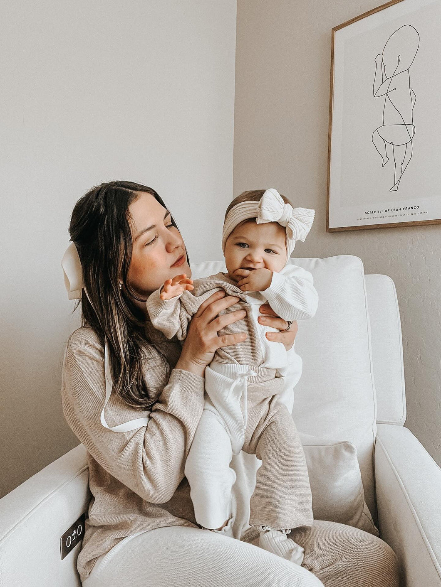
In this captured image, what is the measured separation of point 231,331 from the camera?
37.9 inches

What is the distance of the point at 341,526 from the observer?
0.87 m

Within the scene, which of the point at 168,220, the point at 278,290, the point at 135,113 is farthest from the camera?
the point at 135,113

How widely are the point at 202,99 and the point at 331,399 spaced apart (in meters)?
1.46

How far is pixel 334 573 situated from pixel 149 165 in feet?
5.05

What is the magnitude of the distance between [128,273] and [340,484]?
0.67 meters

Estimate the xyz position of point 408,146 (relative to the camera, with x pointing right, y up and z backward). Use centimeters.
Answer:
(61, 48, -143)

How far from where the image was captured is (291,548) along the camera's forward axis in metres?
0.81

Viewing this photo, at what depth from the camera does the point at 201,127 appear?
200cm

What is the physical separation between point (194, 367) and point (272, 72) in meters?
1.51

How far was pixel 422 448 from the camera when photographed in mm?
1066

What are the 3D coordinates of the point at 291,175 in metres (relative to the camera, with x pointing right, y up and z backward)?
(0.30, 0.49, -1.83)

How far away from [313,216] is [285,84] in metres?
1.11

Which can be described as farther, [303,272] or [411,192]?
[411,192]

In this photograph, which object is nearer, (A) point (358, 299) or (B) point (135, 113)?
(A) point (358, 299)

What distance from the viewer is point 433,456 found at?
1409mm

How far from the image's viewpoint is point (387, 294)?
4.42 ft

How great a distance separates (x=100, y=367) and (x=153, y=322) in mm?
150

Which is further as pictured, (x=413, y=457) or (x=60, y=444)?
(x=60, y=444)

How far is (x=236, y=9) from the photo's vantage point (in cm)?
210

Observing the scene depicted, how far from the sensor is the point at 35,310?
1.56 metres

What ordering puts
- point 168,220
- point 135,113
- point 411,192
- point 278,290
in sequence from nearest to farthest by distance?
point 278,290
point 168,220
point 411,192
point 135,113

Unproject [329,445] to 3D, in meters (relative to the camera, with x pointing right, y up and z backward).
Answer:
(0.25, -0.35, -1.03)
